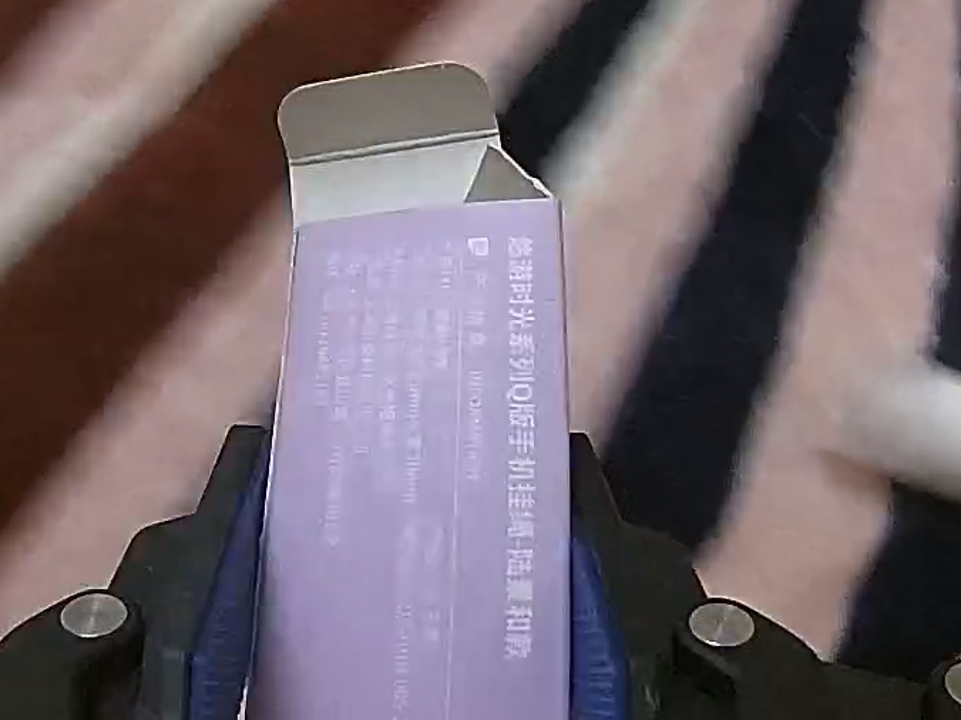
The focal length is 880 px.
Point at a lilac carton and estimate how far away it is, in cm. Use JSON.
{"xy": [407, 705], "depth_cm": 9.2}
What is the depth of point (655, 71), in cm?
26.0
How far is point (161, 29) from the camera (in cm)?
31.8
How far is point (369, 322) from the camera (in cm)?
12.3
